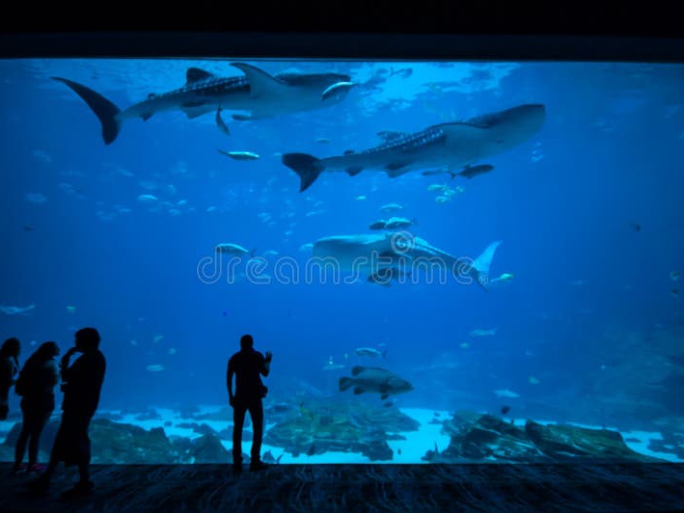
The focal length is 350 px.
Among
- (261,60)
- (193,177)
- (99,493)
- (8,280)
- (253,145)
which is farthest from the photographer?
(8,280)

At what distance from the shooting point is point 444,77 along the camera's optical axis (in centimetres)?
1954

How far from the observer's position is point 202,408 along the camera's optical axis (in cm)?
2758

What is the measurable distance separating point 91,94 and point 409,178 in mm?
35344

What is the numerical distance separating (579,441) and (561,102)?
23038 millimetres

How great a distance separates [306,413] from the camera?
547 inches

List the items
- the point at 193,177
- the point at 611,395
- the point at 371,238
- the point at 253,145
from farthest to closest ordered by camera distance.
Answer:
the point at 193,177
the point at 253,145
the point at 611,395
the point at 371,238

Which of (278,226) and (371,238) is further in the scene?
(278,226)

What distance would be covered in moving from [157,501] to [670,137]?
143 ft

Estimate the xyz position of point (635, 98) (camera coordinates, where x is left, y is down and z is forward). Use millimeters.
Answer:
(-19180, -10325, 22862)

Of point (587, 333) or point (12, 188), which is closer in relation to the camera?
point (587, 333)

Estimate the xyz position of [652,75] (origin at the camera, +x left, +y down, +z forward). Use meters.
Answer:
(-17.18, -10.01, 19.33)

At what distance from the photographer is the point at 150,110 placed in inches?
211

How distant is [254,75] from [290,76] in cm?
62

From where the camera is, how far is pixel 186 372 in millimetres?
44500

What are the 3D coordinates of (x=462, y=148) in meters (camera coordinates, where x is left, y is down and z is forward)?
(-2.00, -1.79, 5.81)

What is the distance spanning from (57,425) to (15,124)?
30803 millimetres

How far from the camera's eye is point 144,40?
4.54 m

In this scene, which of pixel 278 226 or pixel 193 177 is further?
pixel 278 226

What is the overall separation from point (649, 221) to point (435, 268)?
79935 millimetres

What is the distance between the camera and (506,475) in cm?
394

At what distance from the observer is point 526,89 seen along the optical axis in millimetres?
20639

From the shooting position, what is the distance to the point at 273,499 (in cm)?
333
